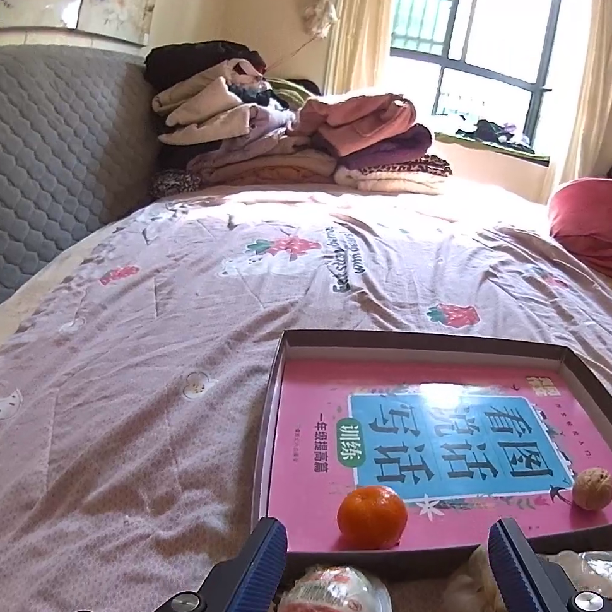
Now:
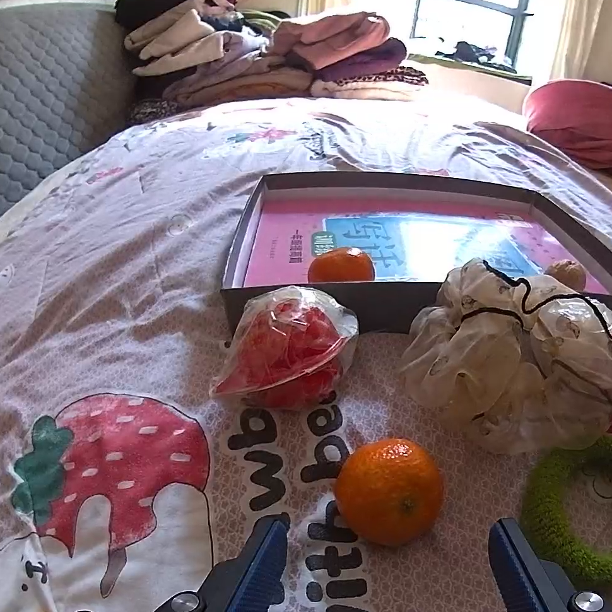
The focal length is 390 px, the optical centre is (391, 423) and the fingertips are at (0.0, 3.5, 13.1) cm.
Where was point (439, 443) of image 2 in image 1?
out of view
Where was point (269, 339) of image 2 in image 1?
out of view
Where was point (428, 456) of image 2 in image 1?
out of view
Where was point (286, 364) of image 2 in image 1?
out of view
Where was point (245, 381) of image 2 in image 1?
out of view
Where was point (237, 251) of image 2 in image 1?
[261, 456]
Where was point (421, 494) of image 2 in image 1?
out of view
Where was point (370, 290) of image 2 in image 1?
[401, 556]
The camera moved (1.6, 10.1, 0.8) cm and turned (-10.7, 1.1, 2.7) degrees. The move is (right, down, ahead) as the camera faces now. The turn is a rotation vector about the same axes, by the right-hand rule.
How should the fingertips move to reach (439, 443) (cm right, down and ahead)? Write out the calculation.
Same point in image 1: out of view, so can't triangulate
Depth by eye ≈ 17.5 cm
Right of the camera = (x - centre x) × depth / focal length = (439 - 391) × 17.5 / 390 = 2.2 cm
Down from the camera = (y - centre y) × depth / focal length = (443 - 423) × 17.5 / 390 = 0.9 cm
Offset = (right, down, depth) - fingertips = (2.2, 0.9, 17.5) - (0.0, 3.5, 13.1) = (2.2, -2.6, 4.4) cm
Would closing now pinch that exact spot? no
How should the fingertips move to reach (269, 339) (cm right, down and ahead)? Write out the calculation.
Same point in image 1: out of view, so can't triangulate
Depth by eye ≈ 14.2 cm
Right of the camera ≈ -4.7 cm
Down from the camera ≈ -3.2 cm
Offset = (right, down, depth) - fingertips = (-4.7, -3.2, 14.2) - (0.0, 3.5, 13.1) = (-4.7, -6.7, 1.1) cm
Would closing now pinch that exact spot? no
